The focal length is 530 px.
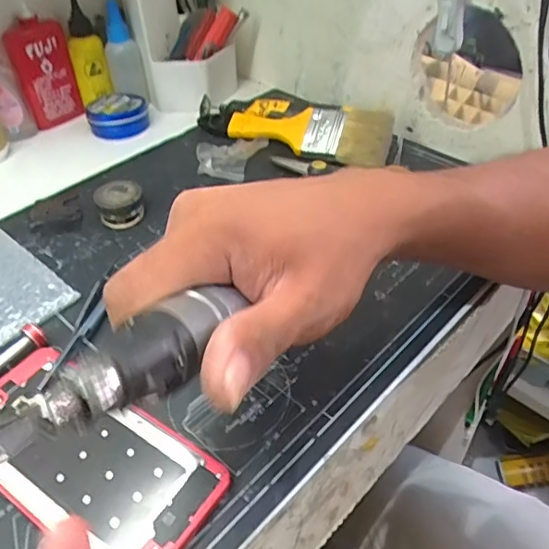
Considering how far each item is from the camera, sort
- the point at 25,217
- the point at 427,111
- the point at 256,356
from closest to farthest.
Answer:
the point at 256,356 → the point at 25,217 → the point at 427,111

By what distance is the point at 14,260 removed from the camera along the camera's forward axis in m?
0.39

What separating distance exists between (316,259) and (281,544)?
0.585ft

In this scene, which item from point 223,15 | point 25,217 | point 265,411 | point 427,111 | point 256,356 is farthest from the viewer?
point 223,15

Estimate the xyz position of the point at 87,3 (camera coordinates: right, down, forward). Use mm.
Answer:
(-184, -267, 520)

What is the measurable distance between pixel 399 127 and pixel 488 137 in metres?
0.09

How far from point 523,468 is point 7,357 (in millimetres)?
957

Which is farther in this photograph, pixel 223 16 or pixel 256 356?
pixel 223 16

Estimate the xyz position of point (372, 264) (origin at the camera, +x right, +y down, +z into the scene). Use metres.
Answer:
(0.043, -0.004, 0.234)

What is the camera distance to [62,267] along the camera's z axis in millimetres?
399

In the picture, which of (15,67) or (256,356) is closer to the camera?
(256,356)

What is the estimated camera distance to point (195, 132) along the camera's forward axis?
0.54 m

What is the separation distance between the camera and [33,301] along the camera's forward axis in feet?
1.18

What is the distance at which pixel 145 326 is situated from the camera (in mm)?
174

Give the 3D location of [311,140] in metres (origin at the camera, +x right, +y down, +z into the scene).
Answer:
(0.034, -0.123, 0.486)

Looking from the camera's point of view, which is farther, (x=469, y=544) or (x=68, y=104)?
(x=68, y=104)

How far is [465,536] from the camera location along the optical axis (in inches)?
19.88

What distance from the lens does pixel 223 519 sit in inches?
10.28

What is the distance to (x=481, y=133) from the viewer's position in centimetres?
46.4

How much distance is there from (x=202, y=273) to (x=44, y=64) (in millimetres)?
421

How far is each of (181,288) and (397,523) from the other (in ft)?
1.54

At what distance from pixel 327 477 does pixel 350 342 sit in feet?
0.27

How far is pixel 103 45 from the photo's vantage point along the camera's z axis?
21.14 inches
